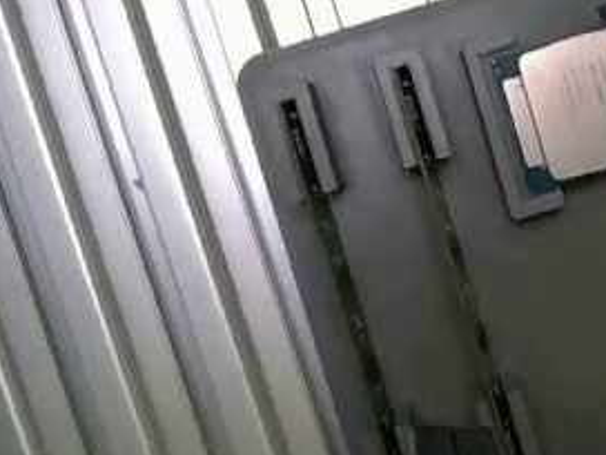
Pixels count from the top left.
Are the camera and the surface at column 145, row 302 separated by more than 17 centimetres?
yep
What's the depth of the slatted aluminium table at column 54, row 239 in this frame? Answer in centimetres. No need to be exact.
31 centimetres
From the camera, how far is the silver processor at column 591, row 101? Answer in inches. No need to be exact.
10 inches
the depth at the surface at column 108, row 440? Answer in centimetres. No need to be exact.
31 centimetres
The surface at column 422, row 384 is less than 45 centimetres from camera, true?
yep
